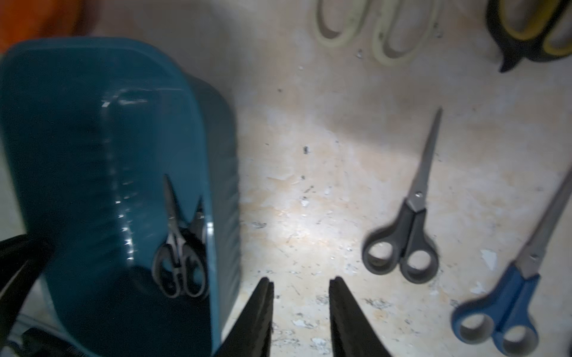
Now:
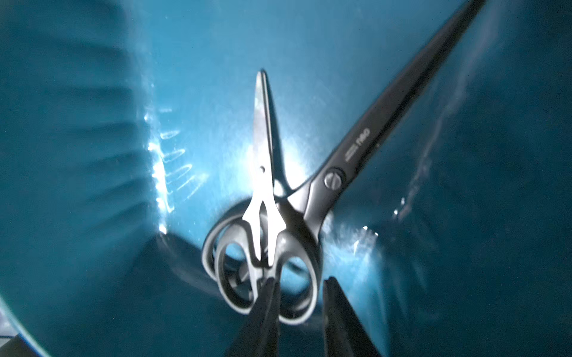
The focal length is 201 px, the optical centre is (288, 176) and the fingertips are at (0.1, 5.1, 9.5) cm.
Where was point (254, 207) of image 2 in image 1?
[171, 236]
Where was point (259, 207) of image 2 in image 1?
[173, 236]
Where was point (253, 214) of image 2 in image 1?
[171, 239]
